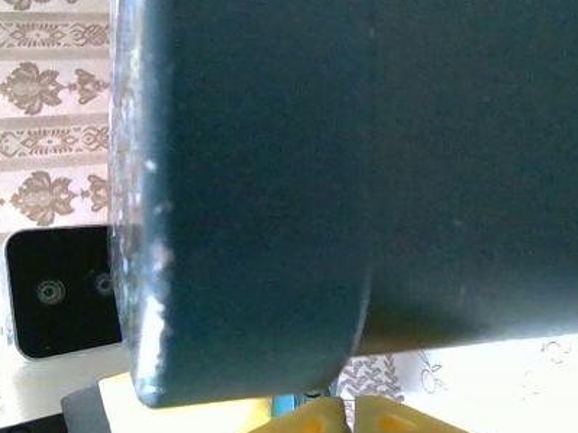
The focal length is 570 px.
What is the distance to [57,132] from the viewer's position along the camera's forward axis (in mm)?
741

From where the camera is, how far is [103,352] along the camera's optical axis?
0.628ft

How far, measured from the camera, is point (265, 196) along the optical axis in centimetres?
5.0

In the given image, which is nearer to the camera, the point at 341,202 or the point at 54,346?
the point at 341,202

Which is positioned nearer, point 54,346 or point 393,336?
point 393,336

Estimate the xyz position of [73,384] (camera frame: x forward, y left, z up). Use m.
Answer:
(0.188, 0.069, -0.054)

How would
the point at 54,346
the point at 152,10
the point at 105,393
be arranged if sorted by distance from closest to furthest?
the point at 152,10, the point at 105,393, the point at 54,346

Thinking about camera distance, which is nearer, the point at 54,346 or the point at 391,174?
the point at 391,174

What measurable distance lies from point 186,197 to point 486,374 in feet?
0.416

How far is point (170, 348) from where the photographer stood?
0.054 m

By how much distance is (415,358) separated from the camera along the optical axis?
0.615 ft

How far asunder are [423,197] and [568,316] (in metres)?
0.025

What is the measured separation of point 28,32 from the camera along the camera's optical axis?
2.460ft

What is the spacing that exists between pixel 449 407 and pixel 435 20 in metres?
0.148

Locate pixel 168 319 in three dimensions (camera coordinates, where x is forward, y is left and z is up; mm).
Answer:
(52, 11, -9)

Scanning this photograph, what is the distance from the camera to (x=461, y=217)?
0.180ft

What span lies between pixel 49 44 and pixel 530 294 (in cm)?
80.5

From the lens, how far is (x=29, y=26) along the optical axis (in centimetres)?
75.2

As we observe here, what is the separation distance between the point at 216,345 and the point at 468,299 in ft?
0.088

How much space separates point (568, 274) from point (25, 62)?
80.1 centimetres

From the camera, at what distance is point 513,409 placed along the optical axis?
0.140m

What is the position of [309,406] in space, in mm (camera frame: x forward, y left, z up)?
(87, -3, -29)

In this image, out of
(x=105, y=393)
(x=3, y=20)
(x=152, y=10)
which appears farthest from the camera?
(x=3, y=20)
